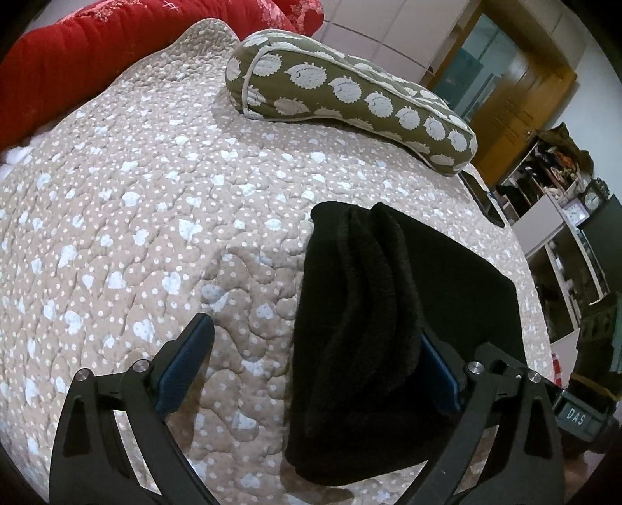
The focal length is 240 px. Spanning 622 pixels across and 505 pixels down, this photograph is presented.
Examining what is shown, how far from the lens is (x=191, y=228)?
14.2cm

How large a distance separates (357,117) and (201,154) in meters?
0.20

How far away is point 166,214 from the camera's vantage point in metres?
0.14

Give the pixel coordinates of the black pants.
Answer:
(389, 310)

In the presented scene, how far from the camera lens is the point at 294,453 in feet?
0.28

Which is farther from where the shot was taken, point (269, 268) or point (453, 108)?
point (453, 108)

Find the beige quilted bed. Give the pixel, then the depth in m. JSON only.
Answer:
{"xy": [155, 233], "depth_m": 0.130}

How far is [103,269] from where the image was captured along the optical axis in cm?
10.5

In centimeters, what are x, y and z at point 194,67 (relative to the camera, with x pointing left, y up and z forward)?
(20.0, 32.8, 28.8)

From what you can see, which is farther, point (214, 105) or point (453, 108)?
point (453, 108)

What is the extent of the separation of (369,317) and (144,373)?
94 millimetres

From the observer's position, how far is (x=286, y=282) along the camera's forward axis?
0.14 m

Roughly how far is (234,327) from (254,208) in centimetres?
9.0

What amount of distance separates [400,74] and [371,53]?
305 mm

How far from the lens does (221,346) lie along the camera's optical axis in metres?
0.11

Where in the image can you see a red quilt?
[96,46]

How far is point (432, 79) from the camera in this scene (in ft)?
6.01

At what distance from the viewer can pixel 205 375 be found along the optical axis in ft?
0.33

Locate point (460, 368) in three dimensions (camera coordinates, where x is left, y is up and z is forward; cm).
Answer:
(-5.5, -4.1, 6.7)

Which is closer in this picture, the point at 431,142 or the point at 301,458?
the point at 301,458
